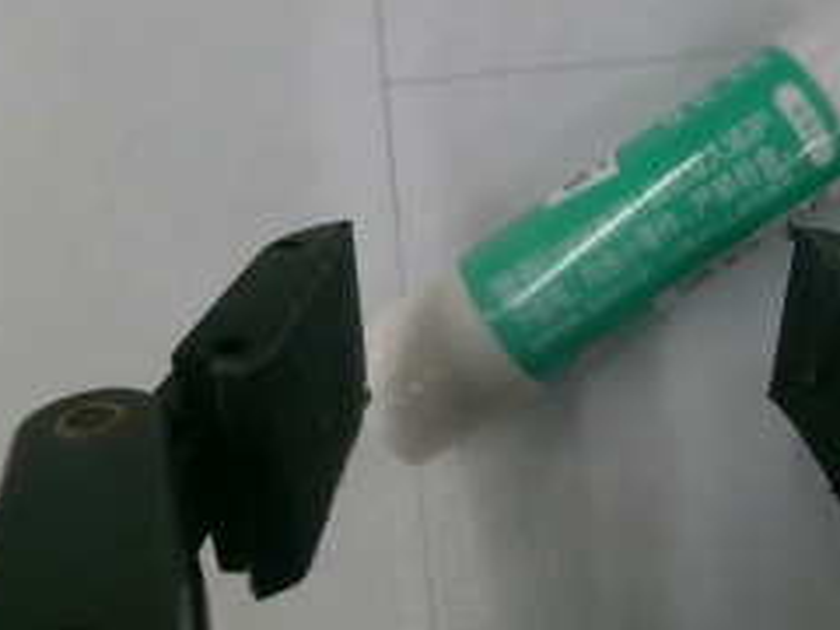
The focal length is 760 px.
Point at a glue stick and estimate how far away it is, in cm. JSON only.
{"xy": [827, 106], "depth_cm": 10.7}
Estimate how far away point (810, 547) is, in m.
0.139
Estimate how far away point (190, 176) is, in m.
0.140
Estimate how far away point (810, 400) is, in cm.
10.2
